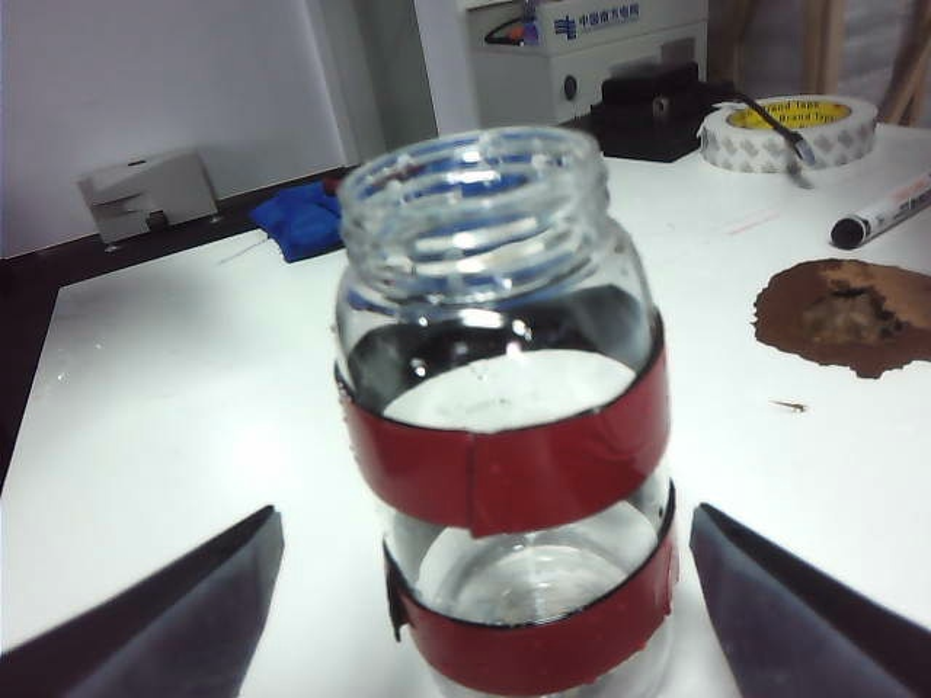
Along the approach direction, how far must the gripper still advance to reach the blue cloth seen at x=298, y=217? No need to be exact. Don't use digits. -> Forty-one centimetres
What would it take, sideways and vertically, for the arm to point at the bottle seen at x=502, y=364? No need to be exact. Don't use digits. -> One centimetre to the right, three centimetres up
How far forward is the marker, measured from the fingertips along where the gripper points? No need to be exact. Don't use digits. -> Twenty-nine centimetres
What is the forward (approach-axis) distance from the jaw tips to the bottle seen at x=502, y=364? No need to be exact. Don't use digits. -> Two centimetres
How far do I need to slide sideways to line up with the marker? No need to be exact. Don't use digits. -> Twenty-four centimetres to the right
